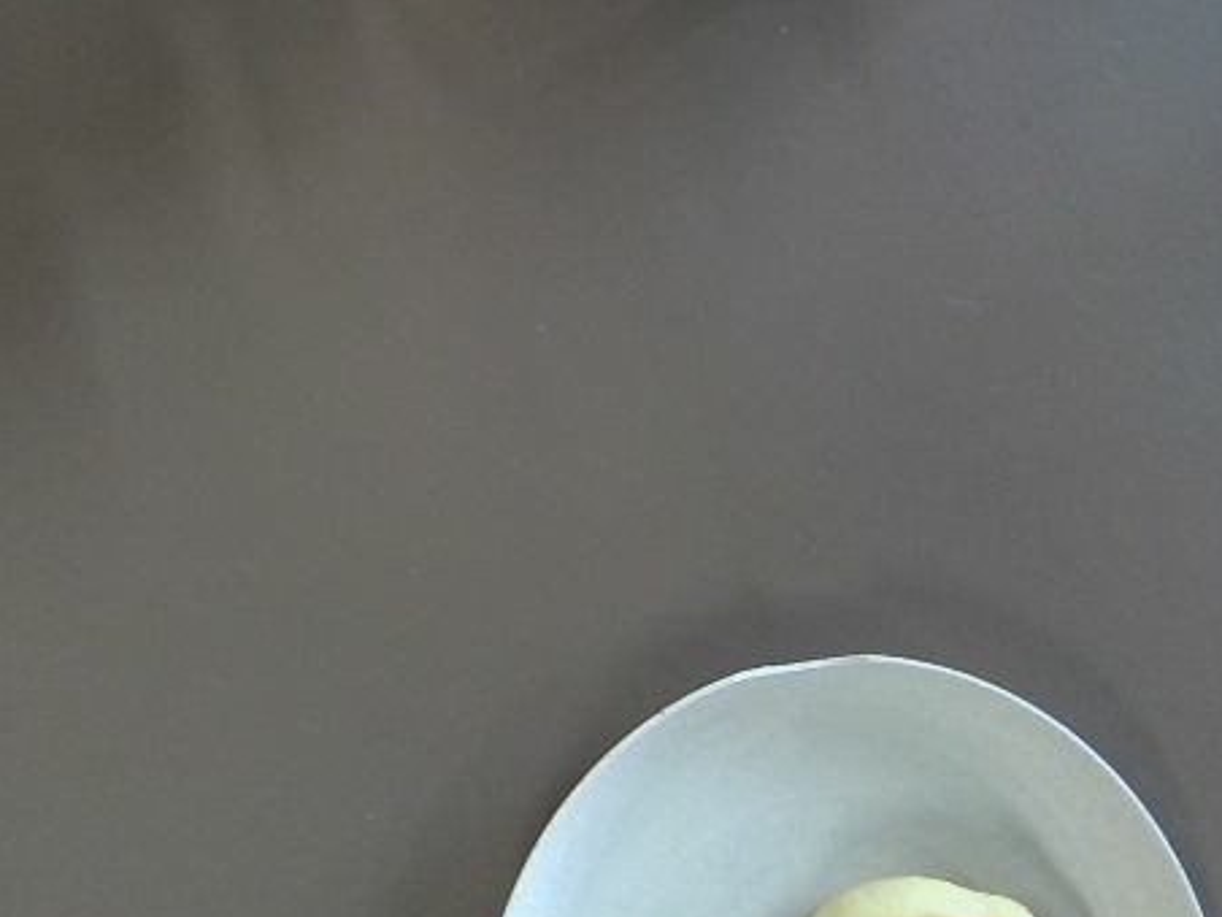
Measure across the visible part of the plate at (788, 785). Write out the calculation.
Actual size ~ 16.2 cm
Edge pixels: (563, 803), (1142, 803)
Size in the image = 1142 - 563 = 579 px
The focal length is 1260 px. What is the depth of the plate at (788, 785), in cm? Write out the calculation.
Distance from the camera = focal length * actual size / size in the image = 1260 * 16.2 / 579 = 35.3 cm
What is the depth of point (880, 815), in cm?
35.5
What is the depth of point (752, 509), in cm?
36.8
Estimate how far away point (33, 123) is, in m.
0.37
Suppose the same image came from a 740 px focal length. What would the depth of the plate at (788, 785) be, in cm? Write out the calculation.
Distance from the camera = focal length * actual size / size in the image = 740 * 16.2 / 579 = 20.7 cm
